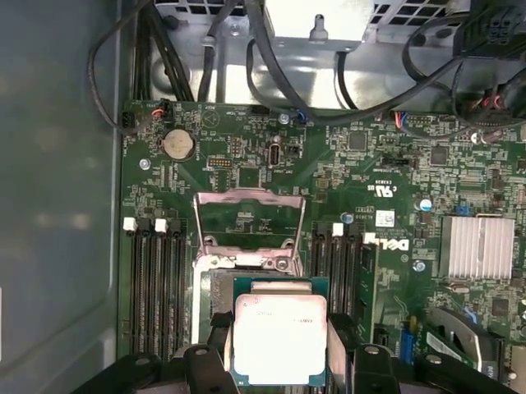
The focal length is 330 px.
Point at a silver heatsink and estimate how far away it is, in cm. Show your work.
Position in the image: (477, 244)
Opposite edges: (442, 246), (512, 249)
Apparent span = sqrt((512 - 442)^2 + (249 - 246)^2) = 70 px
Physical span ≈ 4.6 cm
Distance from the camera = focal length * physical span / apparent span = 330 * 4.6 / 70 = 21.7 cm
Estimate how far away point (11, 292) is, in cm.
13.2
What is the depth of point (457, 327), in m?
0.180
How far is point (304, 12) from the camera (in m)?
0.142
